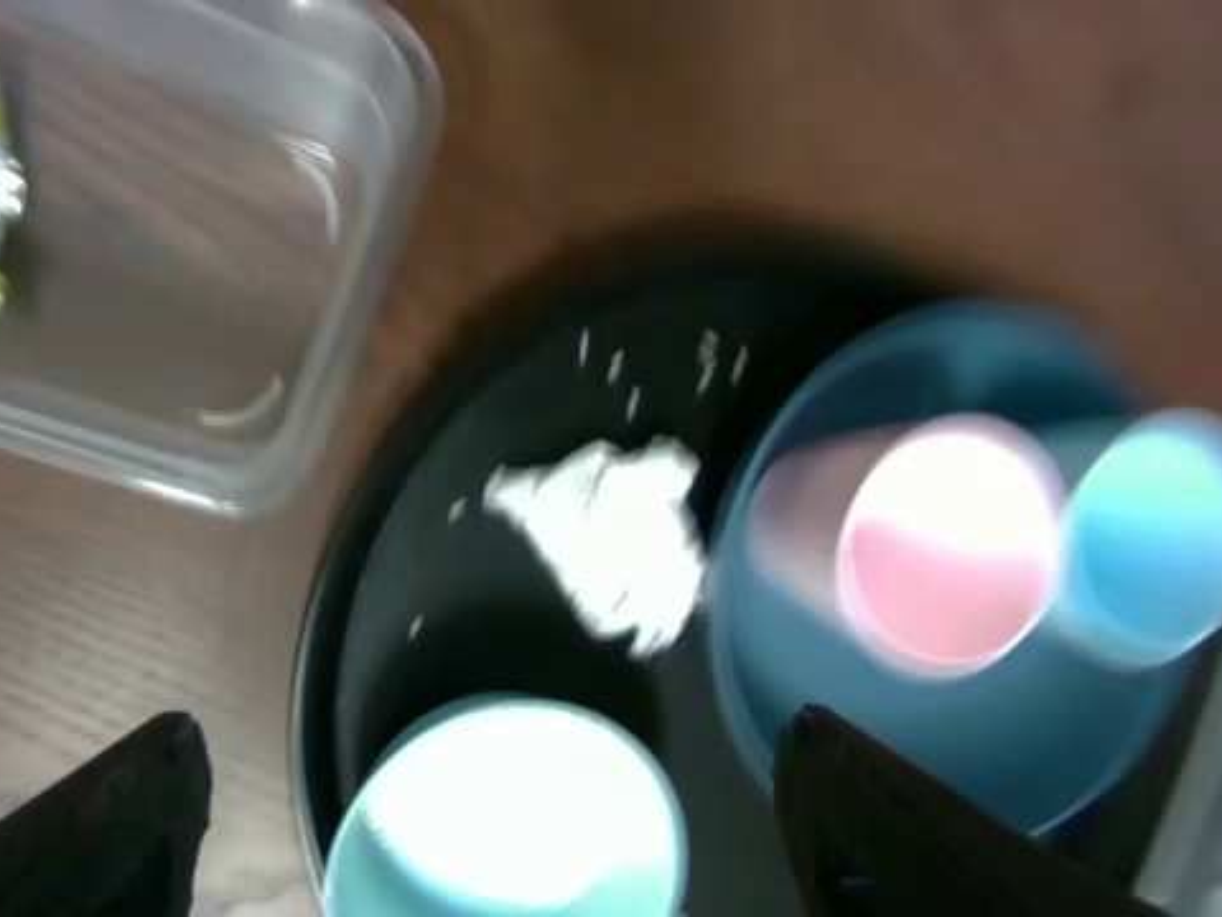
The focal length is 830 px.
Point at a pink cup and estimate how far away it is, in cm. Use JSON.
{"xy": [905, 518], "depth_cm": 26.6}
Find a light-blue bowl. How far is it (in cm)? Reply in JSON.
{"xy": [1029, 729], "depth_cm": 32.9}
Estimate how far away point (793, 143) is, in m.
0.330
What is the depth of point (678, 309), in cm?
32.1
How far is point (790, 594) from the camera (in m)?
0.333
